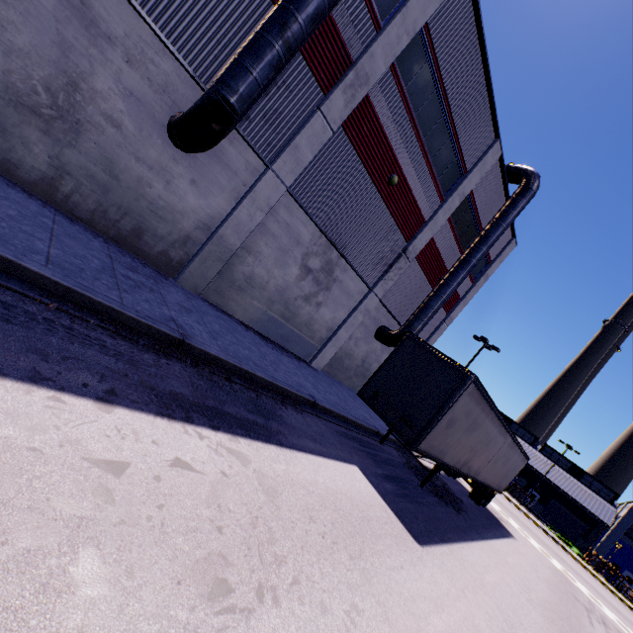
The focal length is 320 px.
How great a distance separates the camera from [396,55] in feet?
36.1

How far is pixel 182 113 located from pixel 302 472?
874 cm

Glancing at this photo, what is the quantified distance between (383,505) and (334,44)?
1328 cm

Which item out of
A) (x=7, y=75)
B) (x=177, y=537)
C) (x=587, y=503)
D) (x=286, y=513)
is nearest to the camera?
(x=177, y=537)

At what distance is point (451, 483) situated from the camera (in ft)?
58.4

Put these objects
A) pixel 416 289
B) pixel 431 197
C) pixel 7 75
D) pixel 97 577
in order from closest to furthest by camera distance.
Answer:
pixel 97 577 < pixel 7 75 < pixel 431 197 < pixel 416 289

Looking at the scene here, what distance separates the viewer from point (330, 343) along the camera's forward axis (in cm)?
1622

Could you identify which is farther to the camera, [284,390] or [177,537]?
[284,390]

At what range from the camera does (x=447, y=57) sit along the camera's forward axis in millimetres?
12406

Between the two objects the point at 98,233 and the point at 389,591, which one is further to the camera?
the point at 98,233

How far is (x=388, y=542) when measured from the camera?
6000mm

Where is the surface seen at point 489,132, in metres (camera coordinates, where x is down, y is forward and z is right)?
(-9.14, 15.68, 8.55)

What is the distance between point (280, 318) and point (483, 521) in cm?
1327

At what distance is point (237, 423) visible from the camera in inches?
227

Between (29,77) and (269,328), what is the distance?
9936mm

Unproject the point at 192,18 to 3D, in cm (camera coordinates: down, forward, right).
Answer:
(-741, 787, -309)

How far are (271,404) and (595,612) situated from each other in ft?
67.3

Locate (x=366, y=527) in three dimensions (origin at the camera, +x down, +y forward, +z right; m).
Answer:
(3.93, 5.89, 0.93)

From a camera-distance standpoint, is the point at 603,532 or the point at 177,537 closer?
the point at 177,537

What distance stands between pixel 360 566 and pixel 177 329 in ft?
17.9

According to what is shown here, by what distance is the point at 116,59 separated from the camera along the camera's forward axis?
24.5 ft

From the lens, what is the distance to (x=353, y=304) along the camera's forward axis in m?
16.1

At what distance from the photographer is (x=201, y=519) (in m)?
3.36
